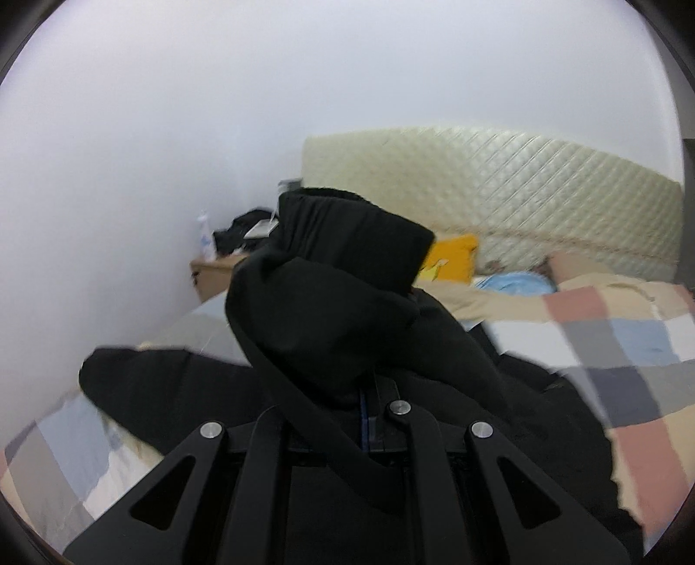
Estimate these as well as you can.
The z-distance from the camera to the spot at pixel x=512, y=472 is 0.05 m.
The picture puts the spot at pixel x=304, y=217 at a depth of 0.10 m.
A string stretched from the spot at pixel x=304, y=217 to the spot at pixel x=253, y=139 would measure 1.40 m.
